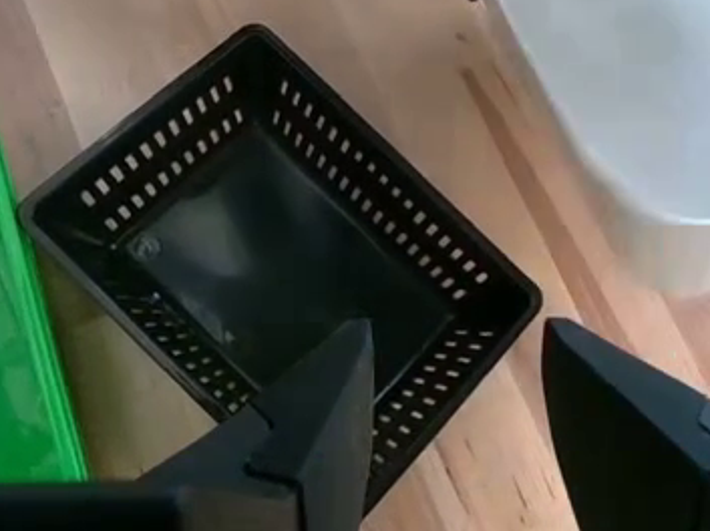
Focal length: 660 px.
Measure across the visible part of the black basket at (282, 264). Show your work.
Actual size ~ 15.9 cm
Edge pixels: (128, 115), (447, 420)
Apparent size = sqrt((447 - 128)**2 + (420 - 115)**2) = 441 px
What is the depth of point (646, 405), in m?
0.07
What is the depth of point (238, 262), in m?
0.29
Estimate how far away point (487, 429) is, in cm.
29.2
